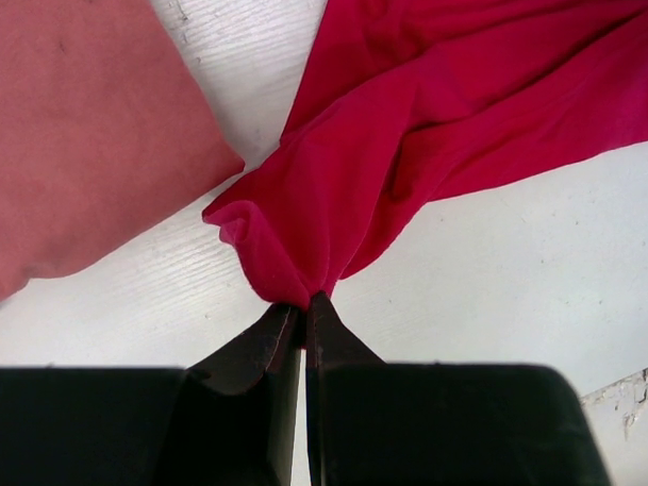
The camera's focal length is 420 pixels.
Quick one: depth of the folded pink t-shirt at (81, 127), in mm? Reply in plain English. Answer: The depth is 188mm.
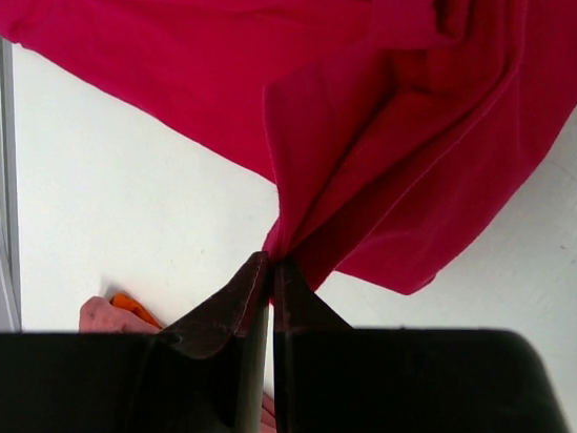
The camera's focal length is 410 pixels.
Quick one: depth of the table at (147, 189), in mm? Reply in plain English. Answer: The depth is 327mm.
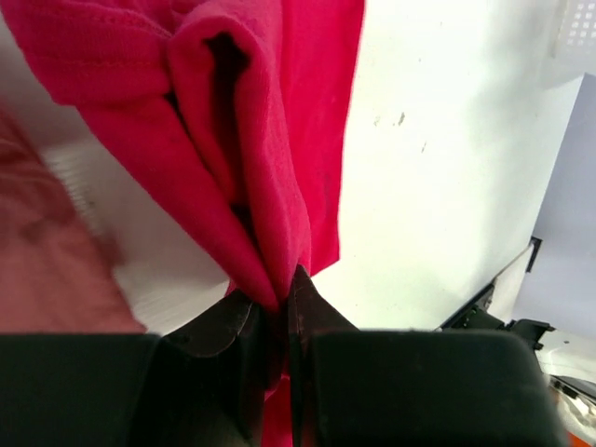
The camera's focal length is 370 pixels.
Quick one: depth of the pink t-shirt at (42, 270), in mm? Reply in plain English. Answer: The depth is 183mm.
